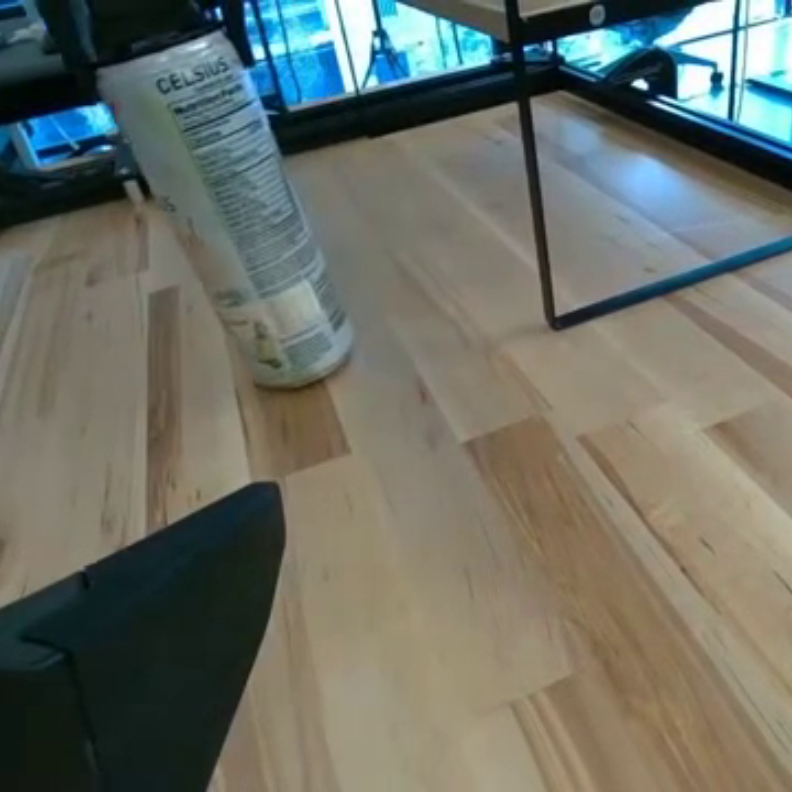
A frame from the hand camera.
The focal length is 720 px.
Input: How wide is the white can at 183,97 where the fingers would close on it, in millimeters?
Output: My estimate is 53 millimeters.
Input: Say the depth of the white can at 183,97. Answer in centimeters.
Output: Depth: 27.9 centimeters.
